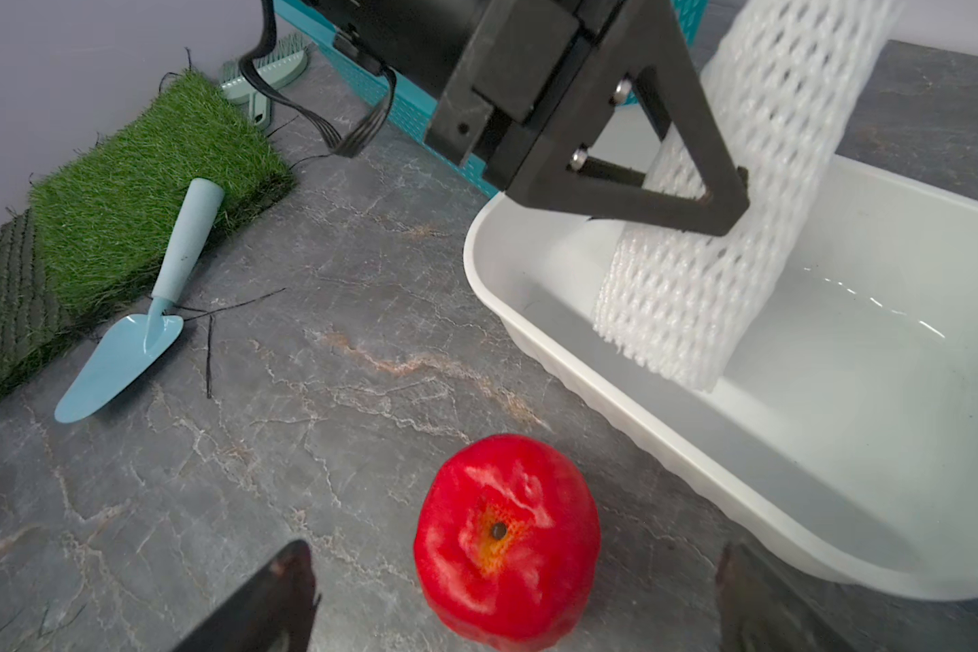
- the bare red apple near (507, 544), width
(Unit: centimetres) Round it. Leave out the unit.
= 6
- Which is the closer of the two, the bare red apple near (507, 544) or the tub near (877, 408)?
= bare red apple
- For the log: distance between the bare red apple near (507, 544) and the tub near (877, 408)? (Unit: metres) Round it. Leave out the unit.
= 0.19
